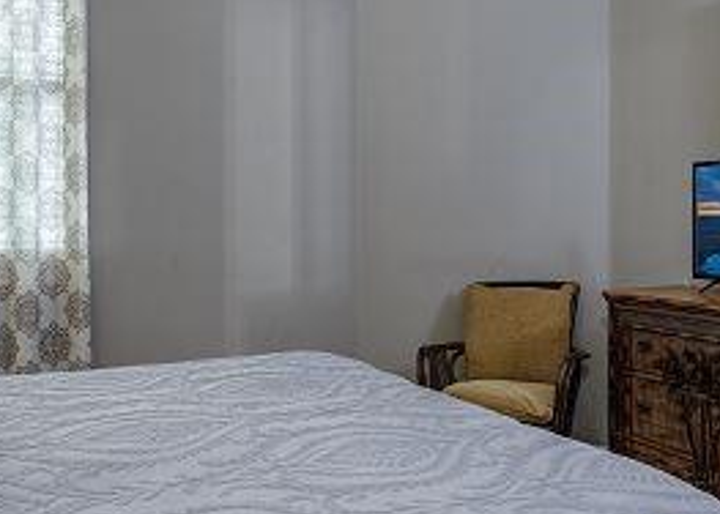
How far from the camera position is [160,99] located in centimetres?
362

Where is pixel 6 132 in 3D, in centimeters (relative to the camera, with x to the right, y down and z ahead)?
(-133, -48, 323)

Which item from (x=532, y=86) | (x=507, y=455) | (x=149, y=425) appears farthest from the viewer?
(x=532, y=86)

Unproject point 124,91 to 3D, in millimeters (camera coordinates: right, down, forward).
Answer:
(-985, -707, 3544)

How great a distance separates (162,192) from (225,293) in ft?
1.76

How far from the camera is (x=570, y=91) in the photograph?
3759 mm

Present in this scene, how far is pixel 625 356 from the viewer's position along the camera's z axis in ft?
9.58

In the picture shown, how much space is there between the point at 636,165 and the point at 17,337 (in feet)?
8.64

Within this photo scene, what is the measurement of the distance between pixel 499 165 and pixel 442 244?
469 millimetres

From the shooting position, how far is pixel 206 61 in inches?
146

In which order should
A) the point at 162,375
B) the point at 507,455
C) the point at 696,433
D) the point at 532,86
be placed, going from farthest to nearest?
the point at 532,86 → the point at 696,433 → the point at 162,375 → the point at 507,455

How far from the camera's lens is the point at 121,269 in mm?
3587

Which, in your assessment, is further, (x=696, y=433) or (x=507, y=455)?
(x=696, y=433)

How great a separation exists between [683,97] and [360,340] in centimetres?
190

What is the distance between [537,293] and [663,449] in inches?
40.6

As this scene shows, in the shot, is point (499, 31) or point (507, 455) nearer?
point (507, 455)

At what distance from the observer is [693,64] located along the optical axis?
3235 mm

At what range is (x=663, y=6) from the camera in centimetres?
338

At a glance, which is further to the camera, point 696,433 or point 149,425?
point 696,433

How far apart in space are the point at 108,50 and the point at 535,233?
6.73ft

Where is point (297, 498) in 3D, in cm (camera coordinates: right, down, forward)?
(-9, 36, 126)

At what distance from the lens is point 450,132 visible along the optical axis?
3919 millimetres

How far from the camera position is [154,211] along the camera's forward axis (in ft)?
11.9
